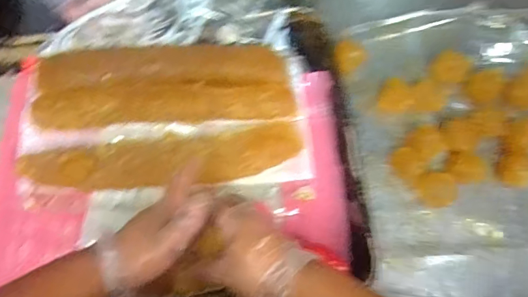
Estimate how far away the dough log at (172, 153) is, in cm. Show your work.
Endpoints: (21, 175), (302, 142)
Physical size ≈ 37.7 cm
Size in pixels = √((302 - 21)² + (175 - 142)²) = 283 px
Focal length ≈ 390 px
Distance from the camera = focal length × physical size / size in pixels = 390 × 37.7 / 283 = 52.0 cm
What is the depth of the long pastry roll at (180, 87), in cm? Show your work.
Endpoints: (36, 89), (289, 77)
Physical size ≈ 35.1 cm
Size in pixels = √((289 - 36)² + (89 - 77)²) = 253 px
Distance from the camera = focal length × physical size / size in pixels = 390 × 35.1 / 253 = 54.1 cm
